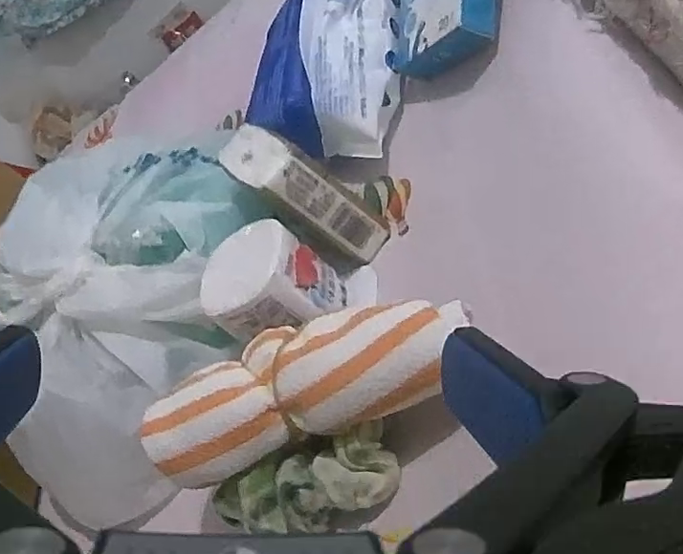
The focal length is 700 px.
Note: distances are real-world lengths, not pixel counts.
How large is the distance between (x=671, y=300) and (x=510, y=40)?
182mm

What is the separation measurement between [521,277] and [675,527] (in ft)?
0.78

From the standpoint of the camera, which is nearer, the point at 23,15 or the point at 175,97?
the point at 175,97

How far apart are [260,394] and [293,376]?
0.060 ft

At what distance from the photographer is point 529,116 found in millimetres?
332

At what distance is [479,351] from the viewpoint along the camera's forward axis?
0.12m

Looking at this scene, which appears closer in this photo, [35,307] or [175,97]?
[35,307]

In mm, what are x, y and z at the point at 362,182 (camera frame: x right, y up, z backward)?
(12, 54, -409)

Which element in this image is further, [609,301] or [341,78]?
[341,78]

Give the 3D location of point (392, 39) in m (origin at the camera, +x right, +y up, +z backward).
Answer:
(0.034, 0.146, -0.428)

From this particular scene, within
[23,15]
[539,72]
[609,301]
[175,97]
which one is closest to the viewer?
[609,301]

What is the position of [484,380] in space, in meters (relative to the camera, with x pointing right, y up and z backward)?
(0.023, -0.017, -0.112)

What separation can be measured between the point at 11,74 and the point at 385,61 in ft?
6.49

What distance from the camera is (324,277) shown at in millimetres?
352

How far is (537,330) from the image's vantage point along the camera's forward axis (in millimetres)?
275

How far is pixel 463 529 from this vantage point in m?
0.07

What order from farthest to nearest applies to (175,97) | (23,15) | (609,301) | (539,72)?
(23,15) → (175,97) → (539,72) → (609,301)

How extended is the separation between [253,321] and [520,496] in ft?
0.88

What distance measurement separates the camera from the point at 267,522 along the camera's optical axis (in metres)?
0.29

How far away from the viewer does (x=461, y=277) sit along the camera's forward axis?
1.037ft

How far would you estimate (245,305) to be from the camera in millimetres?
324

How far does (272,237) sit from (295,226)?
41 millimetres

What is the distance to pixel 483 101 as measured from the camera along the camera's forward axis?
0.36 meters
